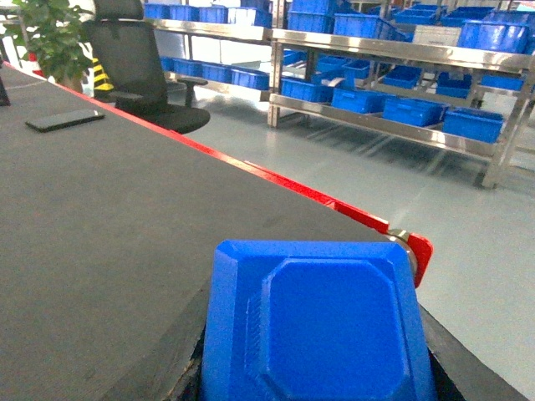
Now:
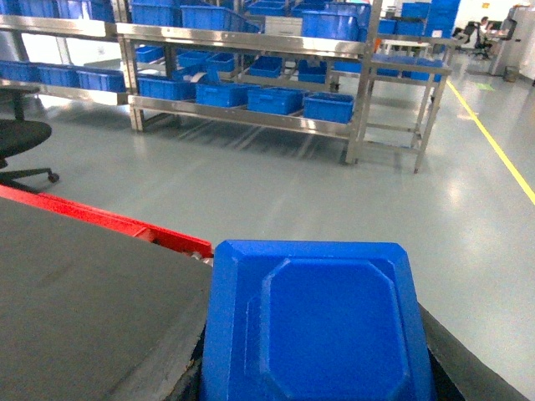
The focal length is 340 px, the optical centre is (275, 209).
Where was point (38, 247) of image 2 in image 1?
[256, 199]
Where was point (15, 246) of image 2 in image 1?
[239, 196]
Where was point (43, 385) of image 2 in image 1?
hidden
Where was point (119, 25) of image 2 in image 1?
[275, 30]
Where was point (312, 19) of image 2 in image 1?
[473, 29]
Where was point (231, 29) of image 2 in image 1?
[380, 37]
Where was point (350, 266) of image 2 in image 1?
on the gripper
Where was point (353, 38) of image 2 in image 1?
[519, 50]
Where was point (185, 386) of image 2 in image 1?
on the gripper
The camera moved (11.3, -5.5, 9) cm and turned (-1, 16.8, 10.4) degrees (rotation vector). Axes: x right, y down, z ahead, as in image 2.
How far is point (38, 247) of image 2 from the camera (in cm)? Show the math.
Same point in image 1: (256, 199)
Lens distortion: small
Corrected for the turn = (256, 199) rotated by (1, -16.8, -10.4) degrees = (150, 206)
Shift in x = 150 - 38 = 112 px
Pixels from centre = 150 - 275 = -125 px
Depth = (focal length * move right - pixels from centre * move ahead) / shift = (340 * 11.3 - (-125) * 9) / 112 = (3842 - (-1125)) / 112 = 4967 / 112 = 44.3 cm
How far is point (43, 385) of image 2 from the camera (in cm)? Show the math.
Same point in image 1: hidden, so can't triangulate
Estimated depth: about 28.5 cm
